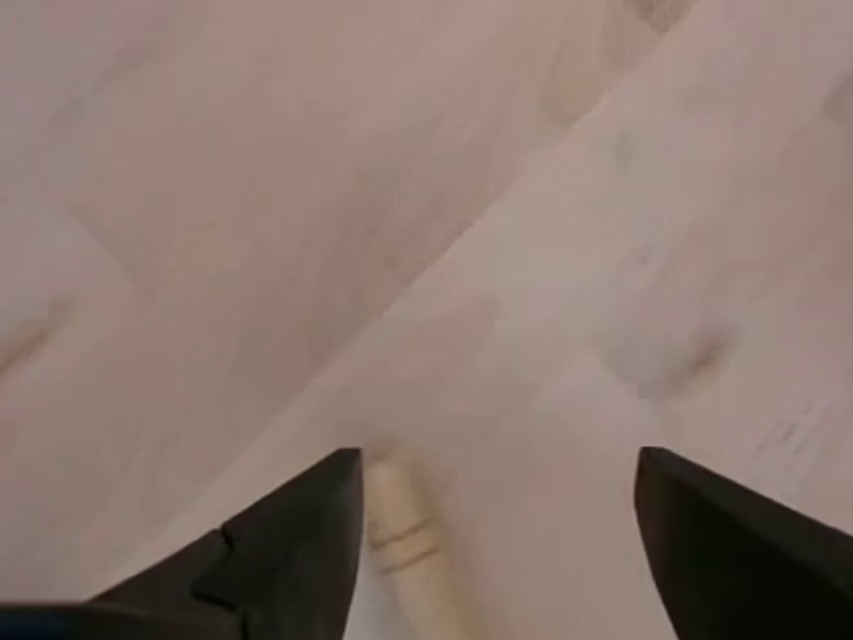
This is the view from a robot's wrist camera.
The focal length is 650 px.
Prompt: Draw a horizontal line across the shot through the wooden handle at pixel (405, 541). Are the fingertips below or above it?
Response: Above.

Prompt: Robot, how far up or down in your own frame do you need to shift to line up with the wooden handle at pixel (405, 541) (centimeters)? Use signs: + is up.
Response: -5.3

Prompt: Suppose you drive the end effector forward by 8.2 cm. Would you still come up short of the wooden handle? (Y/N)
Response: N.

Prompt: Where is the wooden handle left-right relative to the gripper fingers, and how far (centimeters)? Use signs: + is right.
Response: -1.9

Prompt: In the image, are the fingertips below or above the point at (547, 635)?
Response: Above.

